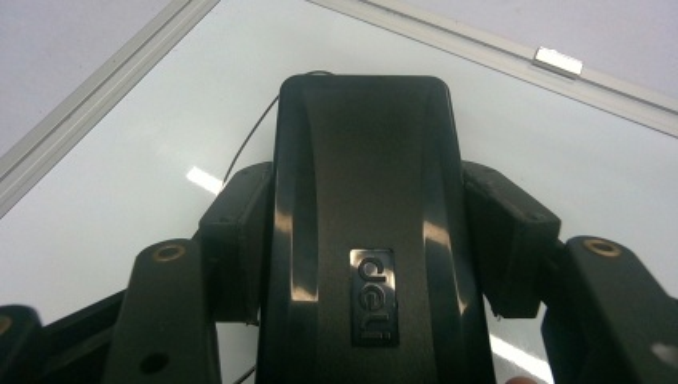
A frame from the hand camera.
Prompt: Range to the black board eraser seen at (368, 160)?
Response: Approx. 8.4 cm

Prompt: Tell me the distance from the camera to pixel (93, 56).
Response: Approx. 15.8 cm

Prompt: Estimate the distance between the camera and pixel (45, 87).
Response: Approx. 15.0 cm

Prompt: How much distance lies between the black board eraser seen at (368, 160) and pixel (597, 29), point to point?
Response: Approx. 16.0 cm

Prompt: Which sits closer to the camera, pixel (149, 263) or pixel (168, 84), in this frame?
Response: Pixel (149, 263)

Prompt: Could you work out the distance between pixel (168, 84) and pixel (427, 220)?
Response: Approx. 11.7 cm

Prompt: Note to self: check how much farther pixel (597, 29) is from the camera than pixel (427, 220).
Response: Approx. 8.8 cm

